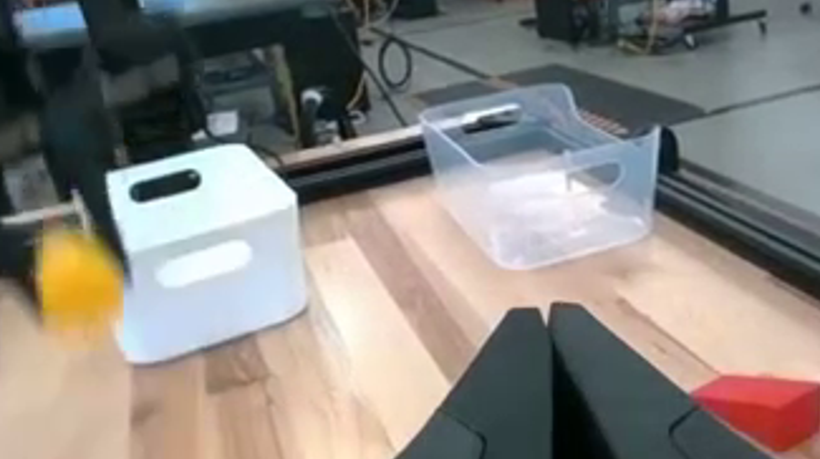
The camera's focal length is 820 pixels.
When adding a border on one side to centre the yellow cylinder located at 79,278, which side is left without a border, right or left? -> Right
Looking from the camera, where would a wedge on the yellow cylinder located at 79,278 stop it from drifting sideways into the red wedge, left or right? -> Right
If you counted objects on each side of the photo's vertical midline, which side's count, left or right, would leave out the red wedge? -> Left
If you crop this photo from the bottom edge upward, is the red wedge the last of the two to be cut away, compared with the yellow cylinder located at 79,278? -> No
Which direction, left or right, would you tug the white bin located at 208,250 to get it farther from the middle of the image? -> Left
